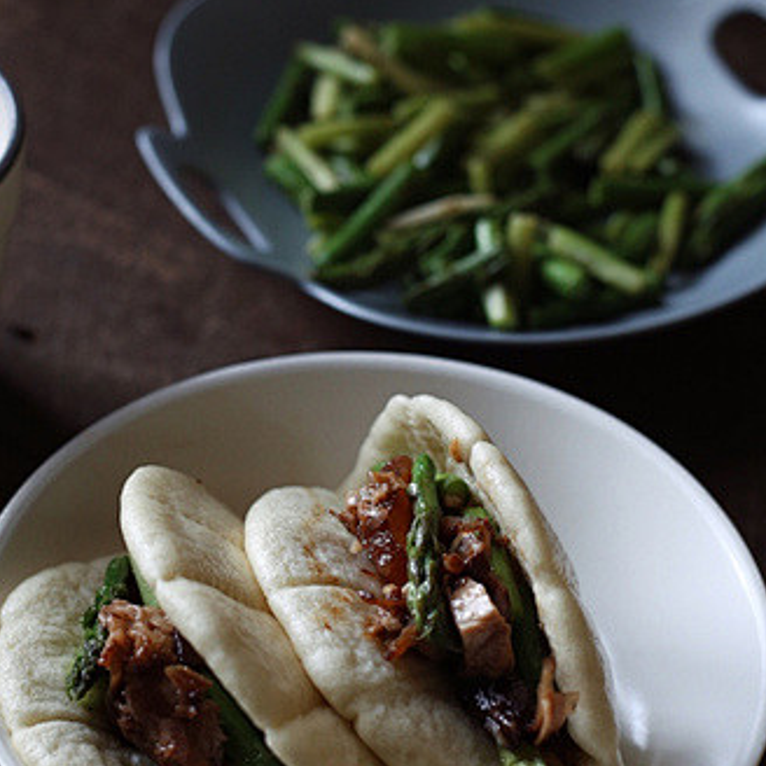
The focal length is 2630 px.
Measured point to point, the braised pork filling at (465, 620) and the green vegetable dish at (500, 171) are 21.5 cm apart.
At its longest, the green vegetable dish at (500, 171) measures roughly 14.1 cm.
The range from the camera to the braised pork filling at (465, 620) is 53.3 cm.
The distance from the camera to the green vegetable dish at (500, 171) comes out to 72.1 cm.
